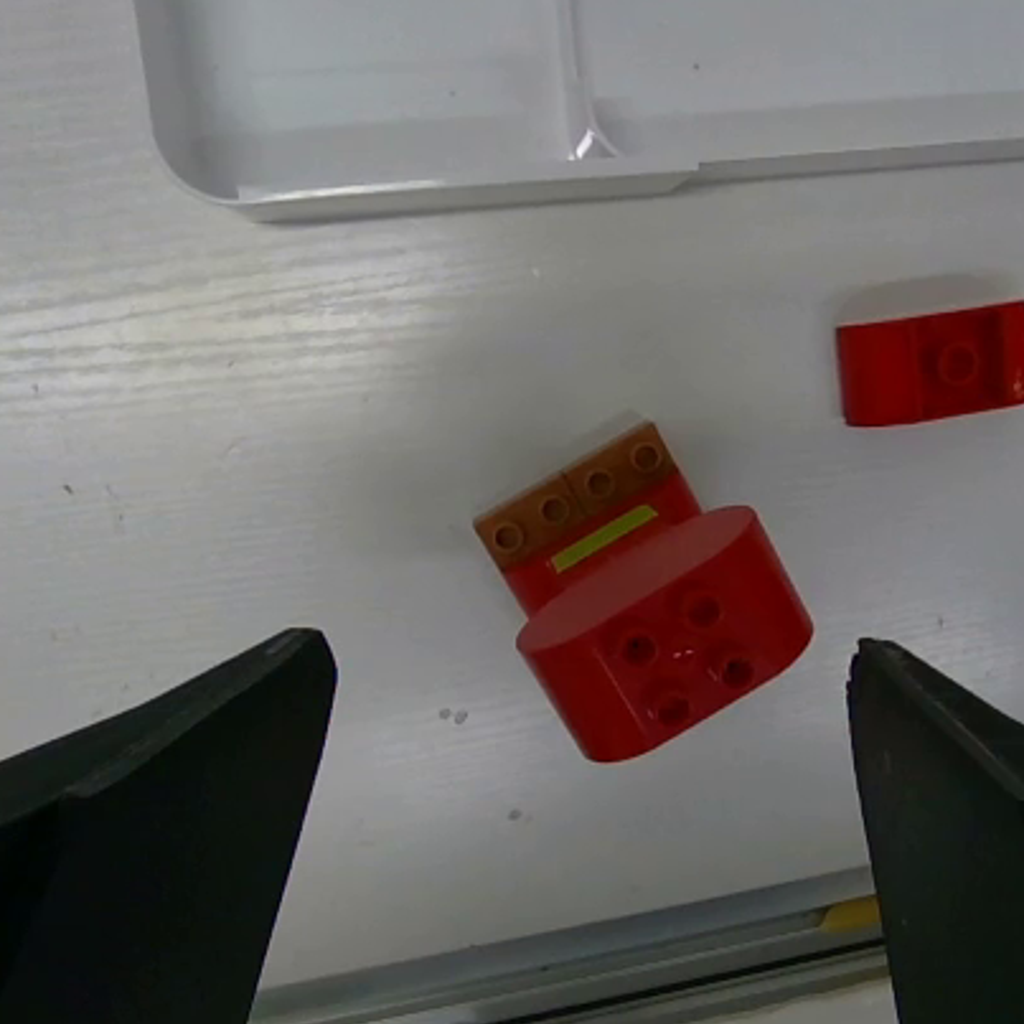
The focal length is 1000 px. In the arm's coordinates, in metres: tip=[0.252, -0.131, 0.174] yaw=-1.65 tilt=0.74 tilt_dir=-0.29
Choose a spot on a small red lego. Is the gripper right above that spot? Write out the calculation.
Small red lego: at (664, 611)
Spot straight below the gripper: (503, 519)
Error right in the picture: about 0.028 m
Error up in the picture: about -0.008 m
Picture right, in the arm's axes = (cos(yaw), sin(yaw)) = (cos(-1.65), sin(-1.65)) = (-0.079, -0.997)
Picture up, in the arm's axes = (-sin(yaw), cos(yaw)) = (0.997, -0.079)
Move = error right * picture right + error up * picture up = 0.028 * (-0.079, -0.997) + (-0.008) * (0.997, -0.079) = (-0.010, -0.027) m
Target = tip + move = (0.252, -0.131) + (-0.010, -0.027) = (0.242, -0.158) m
Length of the move = sqrt((-0.010)^2 + (-0.027)^2) = 0.029 m
Lined up (within 0.02 m)? 0.029 >= 0.02, so no
